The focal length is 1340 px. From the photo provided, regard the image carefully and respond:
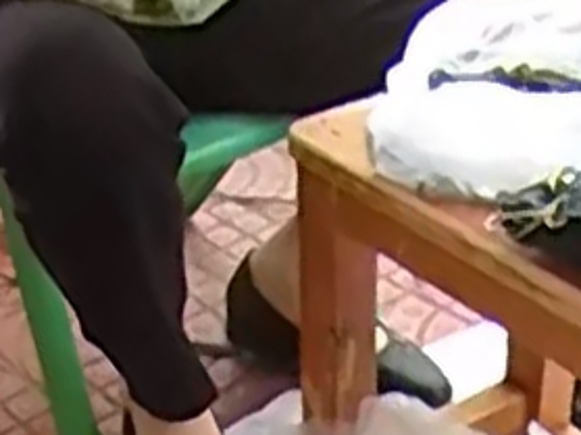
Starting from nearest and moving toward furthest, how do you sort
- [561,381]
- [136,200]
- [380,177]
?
[380,177], [136,200], [561,381]

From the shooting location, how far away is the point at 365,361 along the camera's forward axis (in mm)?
837

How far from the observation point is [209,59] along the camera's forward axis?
1.08 meters

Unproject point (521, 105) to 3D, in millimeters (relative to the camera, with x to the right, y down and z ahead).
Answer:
(117, -57, 697)

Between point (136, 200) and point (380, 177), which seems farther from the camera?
point (136, 200)

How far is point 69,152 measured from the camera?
2.643ft

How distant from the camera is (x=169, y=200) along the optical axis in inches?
34.38

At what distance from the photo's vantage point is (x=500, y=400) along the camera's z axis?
3.171 feet

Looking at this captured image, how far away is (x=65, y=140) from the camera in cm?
79.8

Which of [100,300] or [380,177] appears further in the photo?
[100,300]

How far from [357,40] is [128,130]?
36.5 centimetres

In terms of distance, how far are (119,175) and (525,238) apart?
0.30 metres

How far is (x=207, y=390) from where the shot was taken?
0.94 m

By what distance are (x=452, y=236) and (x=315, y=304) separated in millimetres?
147

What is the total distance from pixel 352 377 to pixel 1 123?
26.5 cm

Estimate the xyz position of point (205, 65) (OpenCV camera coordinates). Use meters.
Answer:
(-0.069, -0.123, 1.087)

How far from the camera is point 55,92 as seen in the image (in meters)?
0.77

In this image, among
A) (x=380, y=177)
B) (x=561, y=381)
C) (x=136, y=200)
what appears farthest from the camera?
(x=561, y=381)

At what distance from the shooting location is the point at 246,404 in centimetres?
117.9

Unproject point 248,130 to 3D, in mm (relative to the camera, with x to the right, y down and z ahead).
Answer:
(-34, -71, 1103)

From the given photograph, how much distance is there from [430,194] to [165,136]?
0.659 ft

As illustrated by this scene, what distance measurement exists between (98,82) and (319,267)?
0.556 ft
